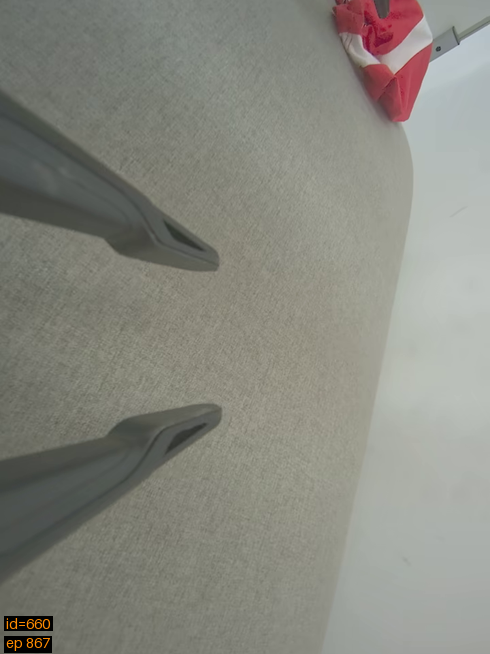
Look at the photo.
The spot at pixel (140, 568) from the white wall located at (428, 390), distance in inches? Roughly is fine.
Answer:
It comes to 18 in.
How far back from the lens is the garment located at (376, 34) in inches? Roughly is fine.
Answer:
Estimated at 16 in.
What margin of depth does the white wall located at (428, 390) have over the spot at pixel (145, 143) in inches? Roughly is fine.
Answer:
Roughly 12 in.
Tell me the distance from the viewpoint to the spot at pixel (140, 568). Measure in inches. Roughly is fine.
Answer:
The camera is 5 in from the spot at pixel (140, 568).
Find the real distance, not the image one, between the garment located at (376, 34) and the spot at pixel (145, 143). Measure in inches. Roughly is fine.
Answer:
The distance is about 15 in.
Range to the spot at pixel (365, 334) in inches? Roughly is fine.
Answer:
13 in from the camera.
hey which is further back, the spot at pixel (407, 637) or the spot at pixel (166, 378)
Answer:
I'd go with the spot at pixel (407, 637).
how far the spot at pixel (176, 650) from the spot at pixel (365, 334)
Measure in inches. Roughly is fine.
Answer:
Close to 11 in.
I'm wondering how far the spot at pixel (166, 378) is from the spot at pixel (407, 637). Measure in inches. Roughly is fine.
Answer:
Close to 16 in.
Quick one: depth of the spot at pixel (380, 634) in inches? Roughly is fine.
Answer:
13 in.
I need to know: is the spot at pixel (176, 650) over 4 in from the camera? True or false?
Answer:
True
